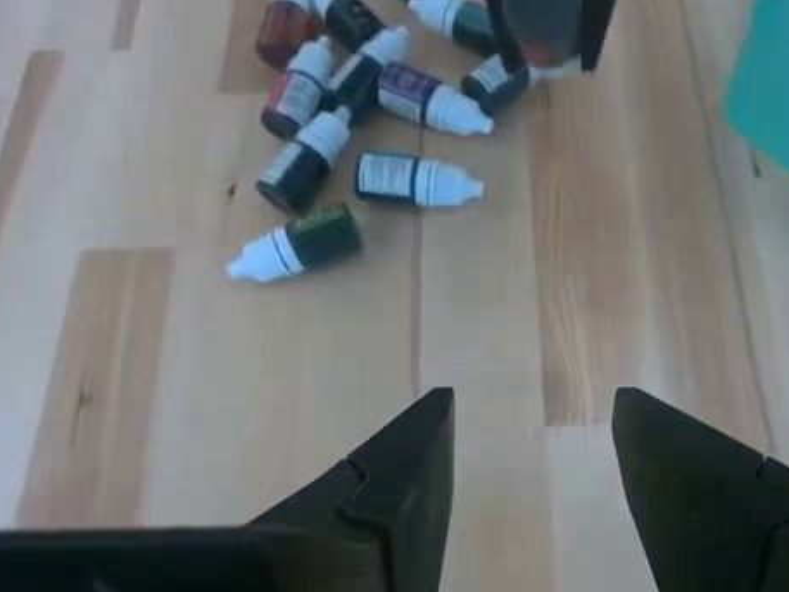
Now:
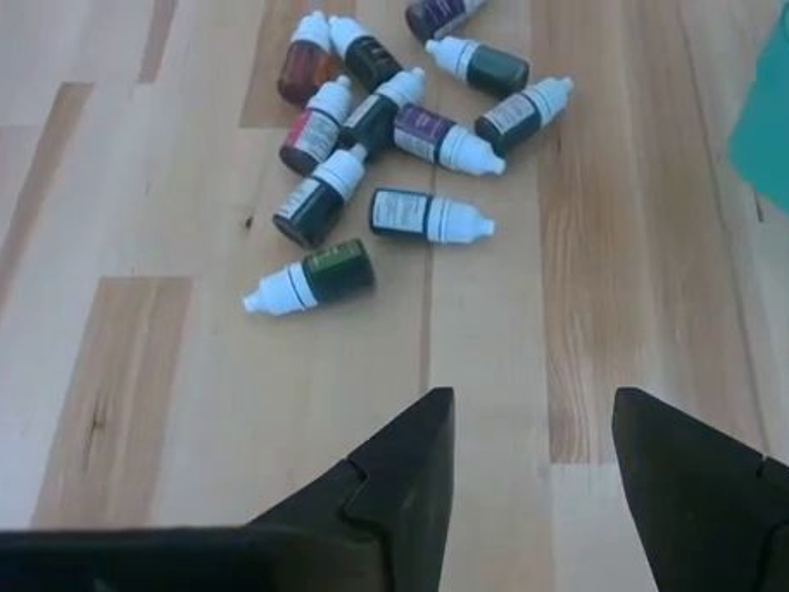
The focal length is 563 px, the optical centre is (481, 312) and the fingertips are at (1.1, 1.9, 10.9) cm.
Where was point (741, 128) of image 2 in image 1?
[737, 78]
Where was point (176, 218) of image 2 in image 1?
[157, 187]
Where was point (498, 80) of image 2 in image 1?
[484, 36]
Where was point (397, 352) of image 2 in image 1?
[387, 319]
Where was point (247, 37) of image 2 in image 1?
[224, 0]
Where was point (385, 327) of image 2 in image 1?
[375, 291]
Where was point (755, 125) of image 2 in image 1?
[751, 74]
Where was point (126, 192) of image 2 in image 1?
[104, 162]
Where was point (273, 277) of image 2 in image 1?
[257, 243]
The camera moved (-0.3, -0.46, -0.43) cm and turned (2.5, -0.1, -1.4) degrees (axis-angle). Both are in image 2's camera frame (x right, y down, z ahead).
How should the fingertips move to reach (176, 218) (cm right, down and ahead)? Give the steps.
Match in image 1: (157, 187)
Lens distortion: small, but the point shifts too little to triangulate reliably
Depth: about 23.3 cm
Right of the camera = (x - centre x) * depth / focal length = (176 - 481) * 23.3 / 563 = -12.6 cm
Down from the camera = (y - centre y) * depth / focal length = (218 - 312) * 23.3 / 563 = -3.9 cm
From the fingertips = (right, down, depth) - fingertips = (-12.6, -3.9, 23.3) - (1.1, 1.9, 10.9) = (-13.7, -5.8, 12.4) cm
Between the fingers? no
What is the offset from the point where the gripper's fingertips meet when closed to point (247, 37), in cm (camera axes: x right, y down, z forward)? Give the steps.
Match in image 1: (224, 0)
Lens distortion: small, but the point shifts too little to triangulate reliably
Depth: about 27.1 cm
Right of the camera: about -11.4 cm
Down from the camera: about -13.4 cm
From the fingertips = (right, down, depth) - fingertips = (-11.4, -13.4, 27.1) - (1.1, 1.9, 10.9) = (-12.5, -15.3, 16.2) cm
Between the fingers? no
